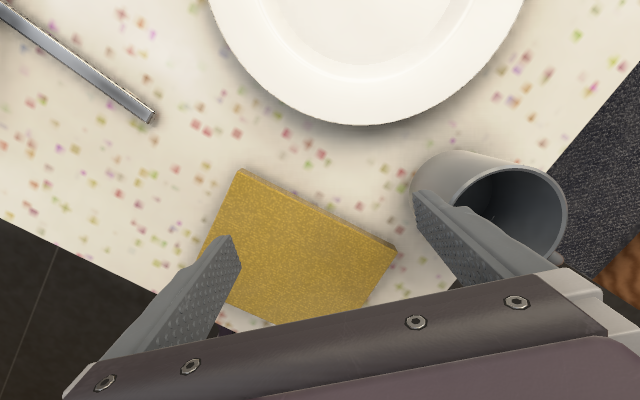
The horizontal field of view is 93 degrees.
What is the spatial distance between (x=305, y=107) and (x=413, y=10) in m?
0.122

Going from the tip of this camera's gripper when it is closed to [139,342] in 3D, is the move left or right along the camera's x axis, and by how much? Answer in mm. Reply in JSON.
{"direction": "left", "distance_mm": 61}

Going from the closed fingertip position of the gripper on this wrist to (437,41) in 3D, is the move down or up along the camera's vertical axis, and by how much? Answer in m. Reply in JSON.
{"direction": "up", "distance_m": 0.153}

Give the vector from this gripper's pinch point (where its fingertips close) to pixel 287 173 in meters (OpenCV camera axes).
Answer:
(-0.035, -0.046, 0.120)

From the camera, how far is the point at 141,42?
10.67 inches

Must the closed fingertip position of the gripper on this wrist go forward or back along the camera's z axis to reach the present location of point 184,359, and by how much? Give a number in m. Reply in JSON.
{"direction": "back", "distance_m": 0.114}

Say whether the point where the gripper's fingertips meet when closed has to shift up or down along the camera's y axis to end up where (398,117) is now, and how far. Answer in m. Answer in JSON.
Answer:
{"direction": "up", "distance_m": 0.092}

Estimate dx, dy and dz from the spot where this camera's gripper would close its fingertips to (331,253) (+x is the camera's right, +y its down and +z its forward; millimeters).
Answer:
(10, 35, 125)

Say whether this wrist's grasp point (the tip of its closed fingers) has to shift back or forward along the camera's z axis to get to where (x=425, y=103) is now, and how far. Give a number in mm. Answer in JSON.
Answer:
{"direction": "forward", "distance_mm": 79}

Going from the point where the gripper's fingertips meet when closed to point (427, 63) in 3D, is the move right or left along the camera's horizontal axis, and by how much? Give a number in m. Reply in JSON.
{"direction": "right", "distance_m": 0.089}

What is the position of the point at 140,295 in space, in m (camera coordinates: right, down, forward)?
(-0.754, 0.401, 1.276)

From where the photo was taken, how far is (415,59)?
0.855 ft

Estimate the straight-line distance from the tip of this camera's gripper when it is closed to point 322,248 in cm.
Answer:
12.7

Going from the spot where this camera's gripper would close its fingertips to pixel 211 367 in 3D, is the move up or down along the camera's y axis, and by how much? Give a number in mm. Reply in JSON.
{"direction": "down", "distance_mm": 17}

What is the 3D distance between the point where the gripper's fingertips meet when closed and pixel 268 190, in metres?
0.122

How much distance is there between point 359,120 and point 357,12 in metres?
0.090

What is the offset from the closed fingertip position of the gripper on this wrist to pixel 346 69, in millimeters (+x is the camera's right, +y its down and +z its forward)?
(21, -134, 82)

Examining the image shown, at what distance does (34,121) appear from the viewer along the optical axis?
292mm

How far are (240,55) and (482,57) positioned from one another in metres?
0.202

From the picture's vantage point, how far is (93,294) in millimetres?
1276
